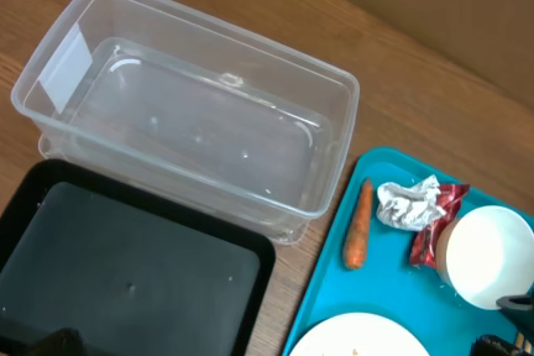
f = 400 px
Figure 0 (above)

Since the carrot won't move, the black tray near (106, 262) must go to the right in the image to meet it.
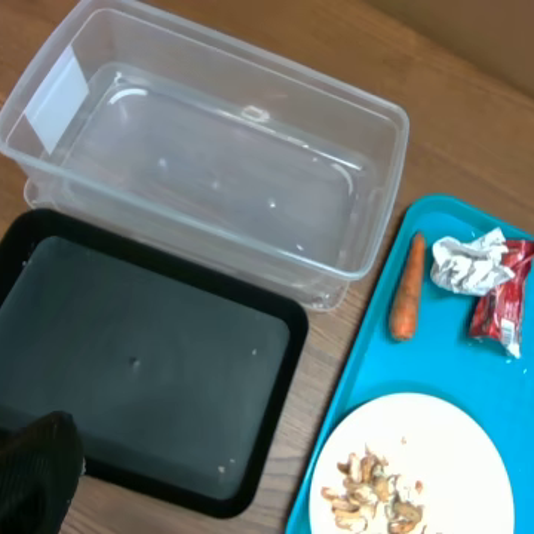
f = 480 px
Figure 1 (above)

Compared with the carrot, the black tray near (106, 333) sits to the left in the photo.
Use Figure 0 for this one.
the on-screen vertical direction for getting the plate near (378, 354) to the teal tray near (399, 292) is up
